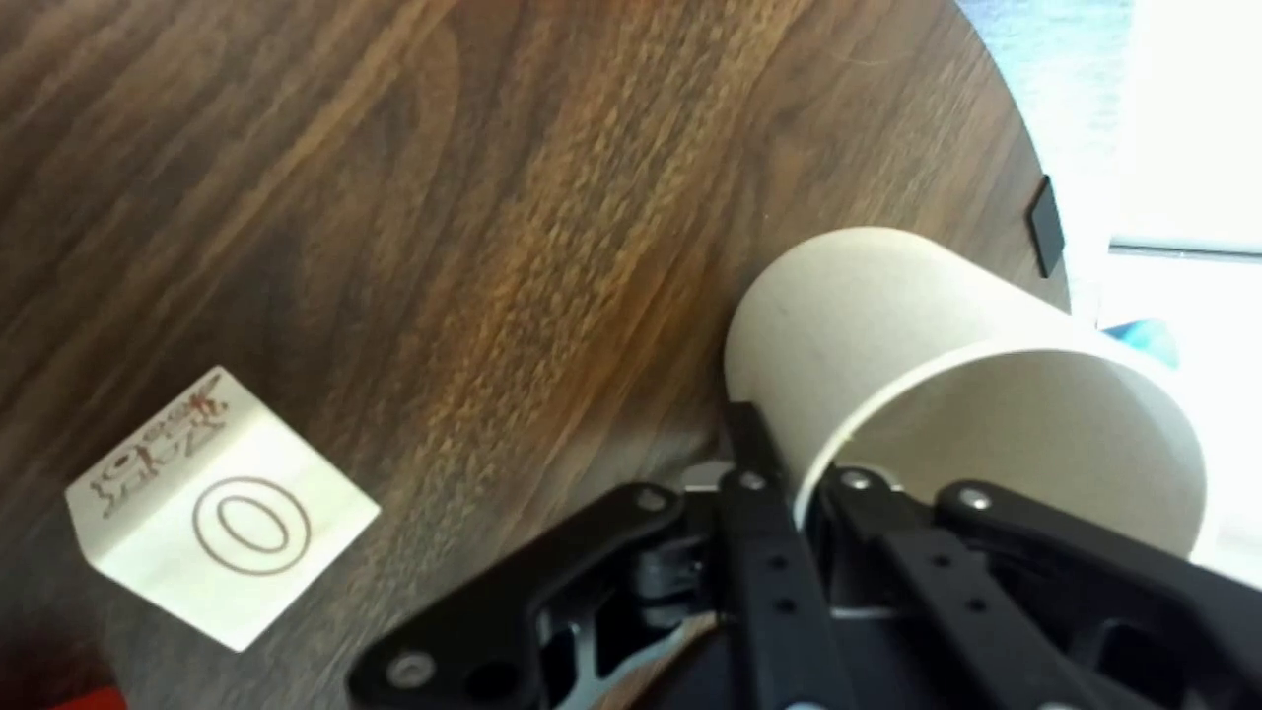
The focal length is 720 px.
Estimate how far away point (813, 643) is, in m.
0.082
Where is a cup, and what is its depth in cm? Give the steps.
Location: (849, 317)
Opposite edges: (724, 369), (1190, 406)
Apparent span = sqrt((1190 - 724)**2 + (406 - 369)**2) = 467 px
Real span ~ 10.8 cm
Distance = focal length * real span / apparent span = 720 * 10.8 / 467 = 16.7 cm
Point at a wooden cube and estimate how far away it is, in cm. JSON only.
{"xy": [237, 523], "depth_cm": 11.5}
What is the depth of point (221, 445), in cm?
11.3
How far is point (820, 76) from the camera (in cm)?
23.6
